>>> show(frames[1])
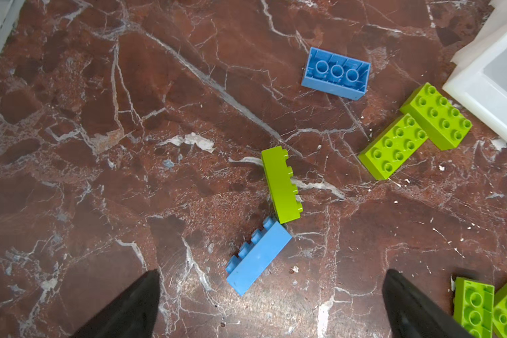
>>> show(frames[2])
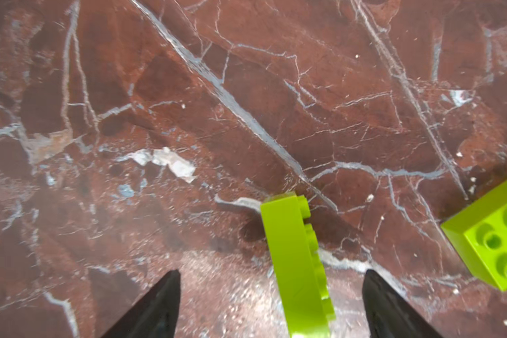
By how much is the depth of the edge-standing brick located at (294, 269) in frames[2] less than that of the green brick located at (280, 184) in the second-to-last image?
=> 9.6 centimetres.
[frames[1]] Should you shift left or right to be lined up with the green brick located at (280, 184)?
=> Right.
